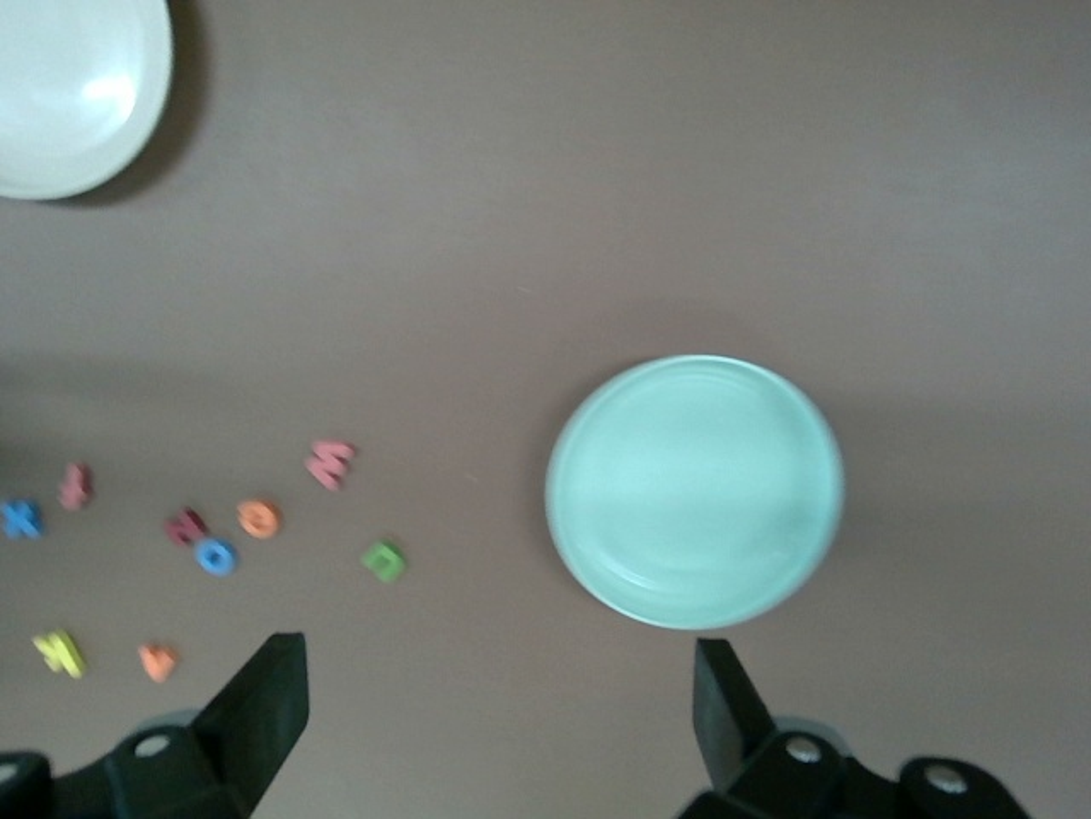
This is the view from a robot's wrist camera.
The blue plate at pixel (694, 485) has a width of 202 mm.
